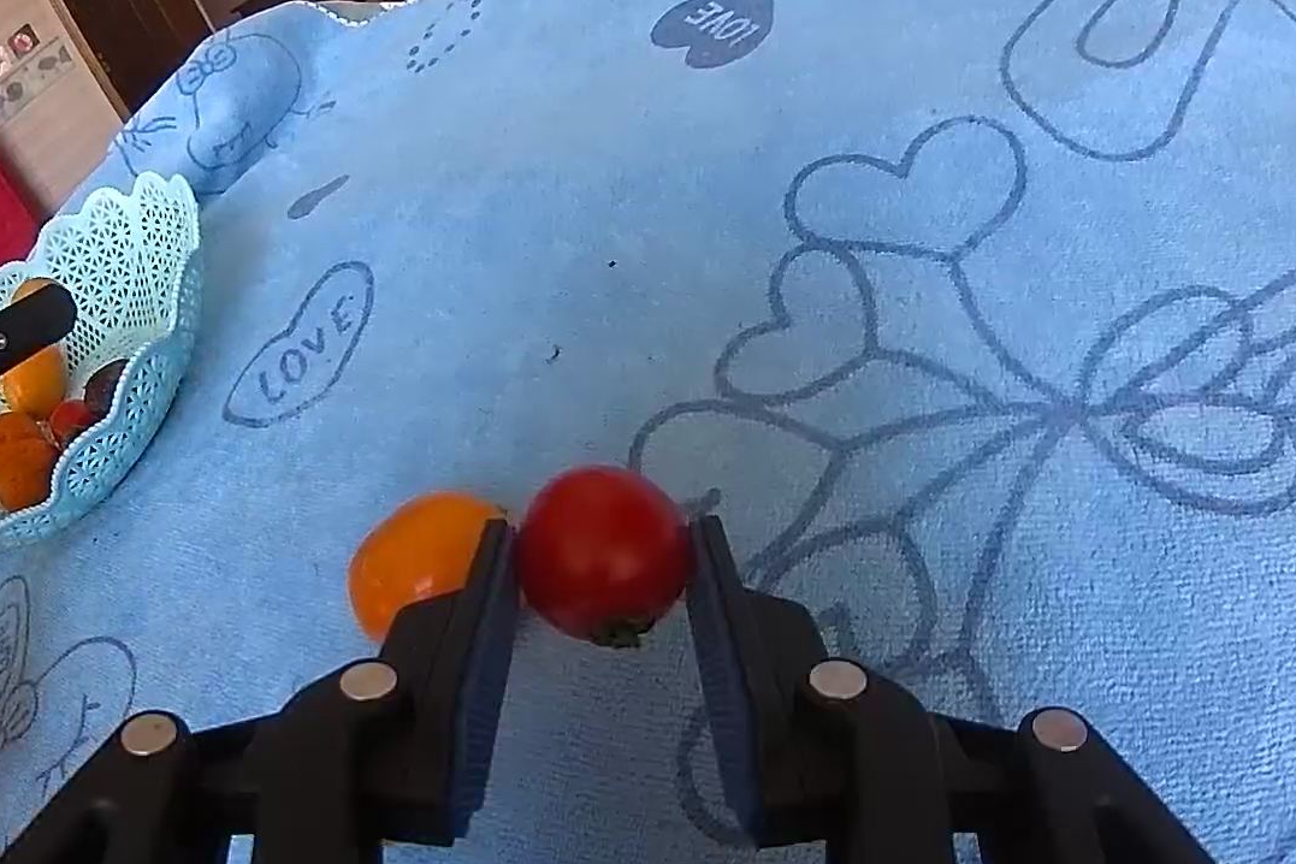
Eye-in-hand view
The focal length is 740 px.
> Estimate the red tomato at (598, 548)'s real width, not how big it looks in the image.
2.8 centimetres
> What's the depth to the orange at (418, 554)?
14.7 centimetres
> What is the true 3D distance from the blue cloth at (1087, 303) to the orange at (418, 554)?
16.8 centimetres
